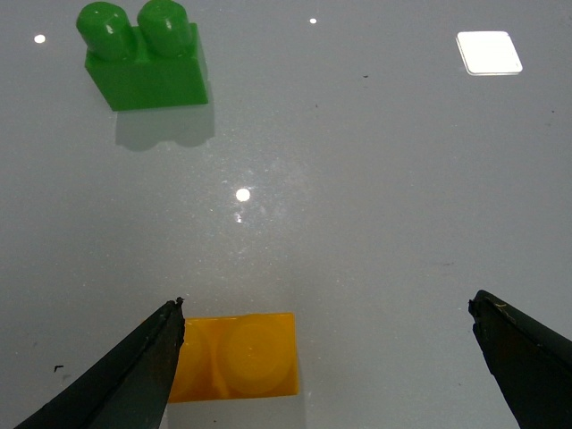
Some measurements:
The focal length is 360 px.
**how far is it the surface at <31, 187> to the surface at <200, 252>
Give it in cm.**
11.4 cm

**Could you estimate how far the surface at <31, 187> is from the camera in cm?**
21.4 cm

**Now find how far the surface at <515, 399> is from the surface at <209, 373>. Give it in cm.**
9.1 cm

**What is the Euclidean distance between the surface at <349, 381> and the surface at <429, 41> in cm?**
25.3 cm

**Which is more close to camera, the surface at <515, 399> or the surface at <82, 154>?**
The surface at <515, 399>

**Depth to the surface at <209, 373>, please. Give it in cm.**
12.3 cm

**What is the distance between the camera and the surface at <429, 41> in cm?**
27.5 cm

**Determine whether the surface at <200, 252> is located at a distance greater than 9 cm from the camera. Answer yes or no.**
Yes

